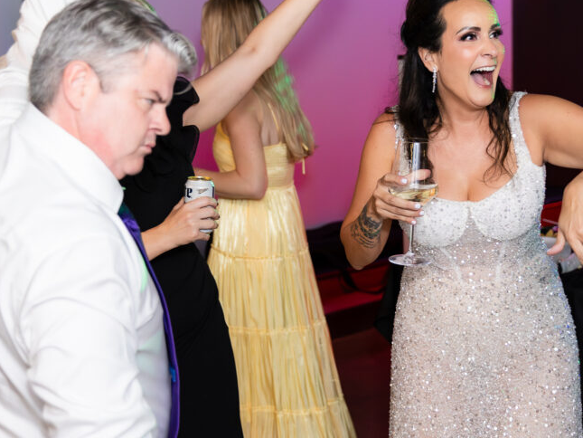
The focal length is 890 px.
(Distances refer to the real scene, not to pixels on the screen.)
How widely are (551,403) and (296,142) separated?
1.55 meters

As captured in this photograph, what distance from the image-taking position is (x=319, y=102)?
5.43m

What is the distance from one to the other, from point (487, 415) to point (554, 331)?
27 cm

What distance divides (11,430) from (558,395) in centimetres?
134

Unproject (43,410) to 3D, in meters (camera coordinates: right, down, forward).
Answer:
(-0.29, 0.23, 1.06)

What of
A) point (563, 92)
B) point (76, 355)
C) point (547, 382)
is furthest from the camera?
point (563, 92)

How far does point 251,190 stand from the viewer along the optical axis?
3.11 metres

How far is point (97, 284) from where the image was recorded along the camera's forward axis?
1.05 meters

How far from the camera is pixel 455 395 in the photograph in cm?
220

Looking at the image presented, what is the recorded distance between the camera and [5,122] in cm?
140

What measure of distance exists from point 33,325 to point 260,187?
2101 millimetres

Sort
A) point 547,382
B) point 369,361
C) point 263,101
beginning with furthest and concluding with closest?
1. point 369,361
2. point 263,101
3. point 547,382

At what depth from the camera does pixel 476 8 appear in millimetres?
2174

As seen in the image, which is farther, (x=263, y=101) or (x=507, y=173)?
(x=263, y=101)

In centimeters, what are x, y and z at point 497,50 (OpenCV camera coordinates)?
(51, -41, 217)

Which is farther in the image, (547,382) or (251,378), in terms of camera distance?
(251,378)

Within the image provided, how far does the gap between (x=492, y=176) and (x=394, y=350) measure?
1.70 feet

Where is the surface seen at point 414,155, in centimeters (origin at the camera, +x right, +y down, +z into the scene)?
(27, -14, 190)

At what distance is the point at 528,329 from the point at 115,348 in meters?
1.34

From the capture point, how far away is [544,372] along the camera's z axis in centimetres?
209

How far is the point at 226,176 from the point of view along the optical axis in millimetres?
3137

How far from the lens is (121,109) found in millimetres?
1137

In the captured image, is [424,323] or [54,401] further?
[424,323]
